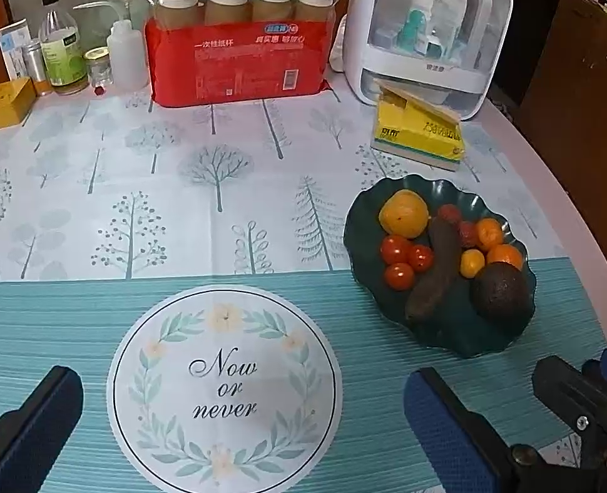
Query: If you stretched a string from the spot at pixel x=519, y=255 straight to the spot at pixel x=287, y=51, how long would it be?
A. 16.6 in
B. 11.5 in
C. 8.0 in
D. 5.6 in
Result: A.
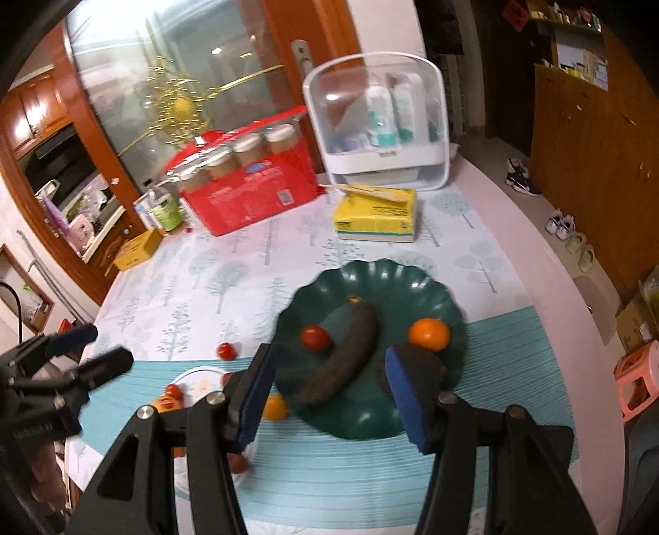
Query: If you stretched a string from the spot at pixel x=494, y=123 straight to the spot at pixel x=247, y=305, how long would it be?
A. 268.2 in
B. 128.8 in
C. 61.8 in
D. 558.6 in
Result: B.
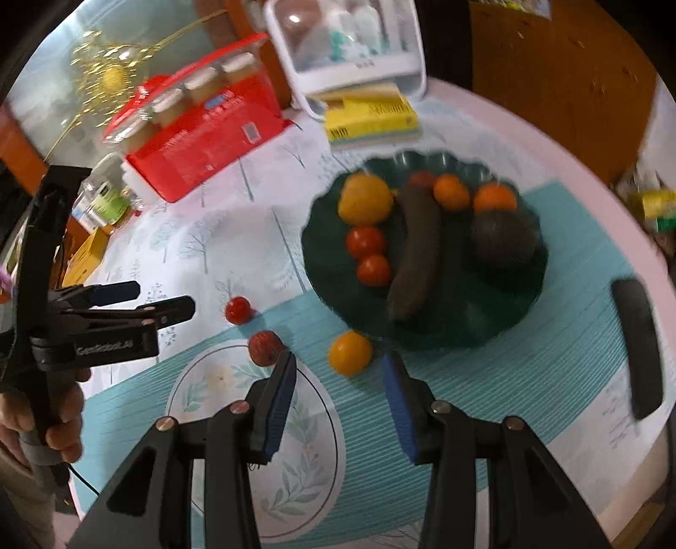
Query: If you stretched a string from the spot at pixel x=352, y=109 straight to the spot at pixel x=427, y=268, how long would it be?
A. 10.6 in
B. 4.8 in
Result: A.
